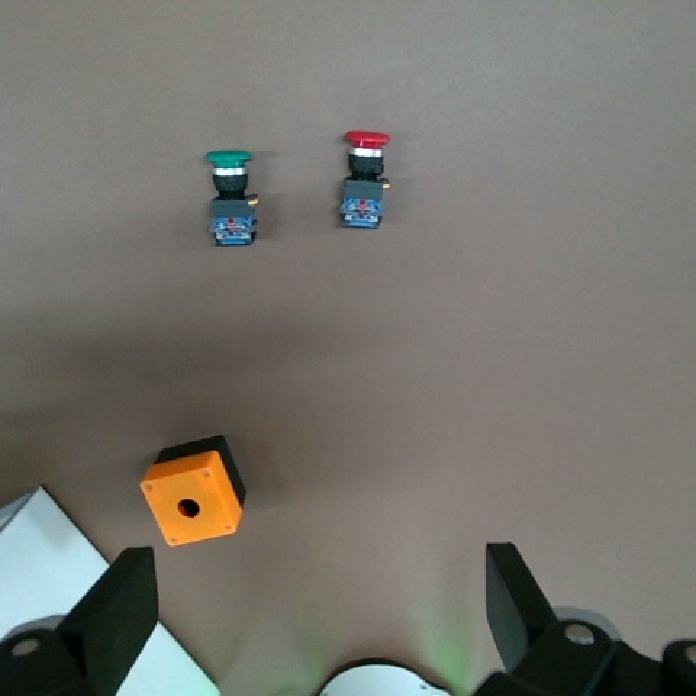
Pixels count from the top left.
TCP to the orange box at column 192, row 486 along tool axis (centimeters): 36.1
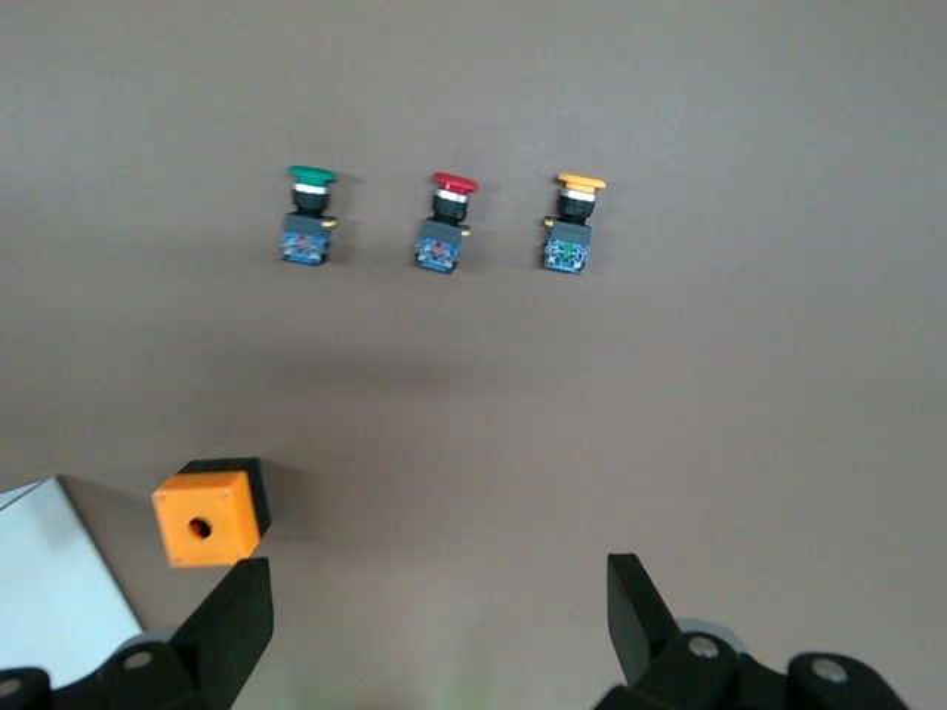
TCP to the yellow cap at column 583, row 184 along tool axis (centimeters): 31.8
